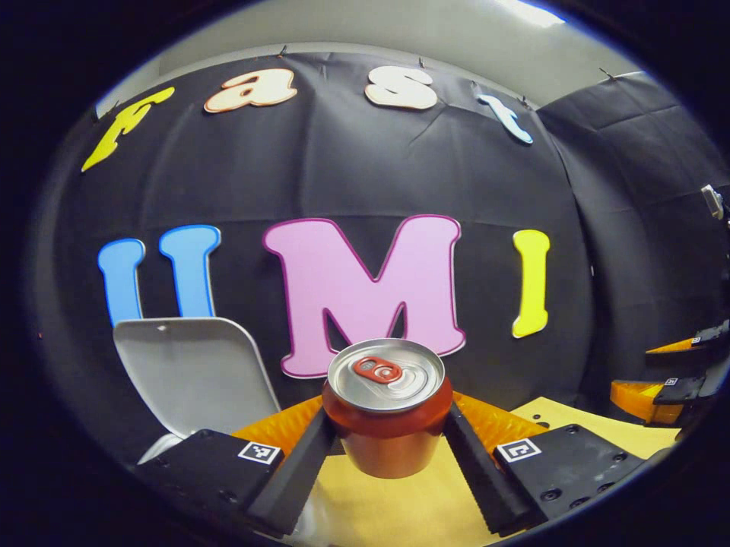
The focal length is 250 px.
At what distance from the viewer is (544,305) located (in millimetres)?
515

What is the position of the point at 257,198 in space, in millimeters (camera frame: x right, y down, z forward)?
(-190, -147, 377)

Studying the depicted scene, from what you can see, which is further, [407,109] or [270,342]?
[407,109]

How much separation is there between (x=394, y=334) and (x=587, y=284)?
0.75m

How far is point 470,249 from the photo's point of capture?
45.7cm

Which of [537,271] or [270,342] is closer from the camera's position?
[270,342]

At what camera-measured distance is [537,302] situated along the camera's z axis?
50.6 cm

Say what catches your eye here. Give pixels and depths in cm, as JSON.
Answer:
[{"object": "pop can", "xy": [388, 406], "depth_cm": 8.3}]

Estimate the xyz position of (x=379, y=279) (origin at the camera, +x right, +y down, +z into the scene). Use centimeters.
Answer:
(2.4, 1.1, 41.3)

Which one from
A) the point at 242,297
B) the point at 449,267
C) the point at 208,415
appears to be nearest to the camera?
the point at 208,415

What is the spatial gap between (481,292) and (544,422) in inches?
19.55

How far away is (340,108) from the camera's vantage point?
0.41m

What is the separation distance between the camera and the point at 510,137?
1.724ft

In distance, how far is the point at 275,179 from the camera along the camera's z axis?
1.261 ft

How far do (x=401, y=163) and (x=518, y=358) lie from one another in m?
0.59

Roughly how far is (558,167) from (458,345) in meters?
0.80

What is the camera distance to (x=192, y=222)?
1.133 feet

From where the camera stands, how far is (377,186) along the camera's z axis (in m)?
0.42
